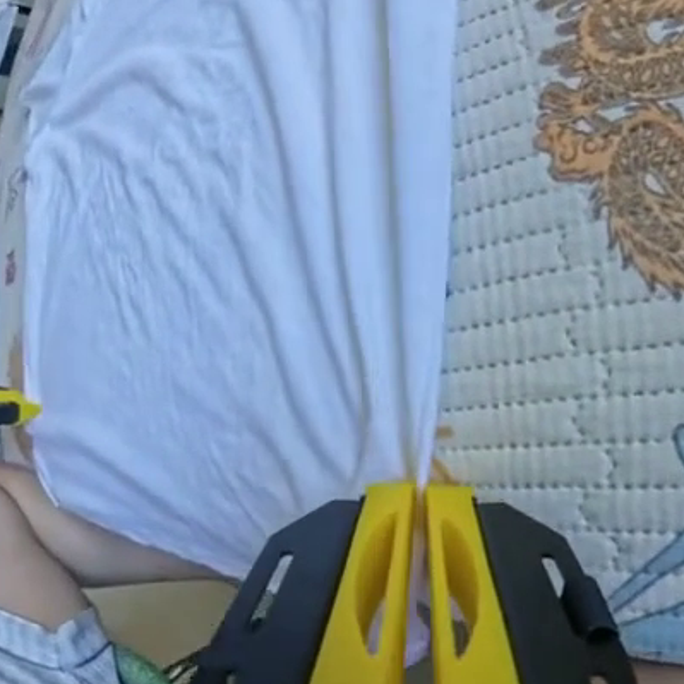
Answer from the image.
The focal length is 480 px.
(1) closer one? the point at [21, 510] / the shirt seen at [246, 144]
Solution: the shirt seen at [246, 144]
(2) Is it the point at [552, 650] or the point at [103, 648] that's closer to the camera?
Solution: the point at [552, 650]
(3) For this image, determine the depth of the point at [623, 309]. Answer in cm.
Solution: 12.8 centimeters
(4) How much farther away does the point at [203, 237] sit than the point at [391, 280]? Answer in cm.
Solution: 8.1 centimeters
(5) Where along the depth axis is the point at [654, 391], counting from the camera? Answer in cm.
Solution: 11.9 centimeters
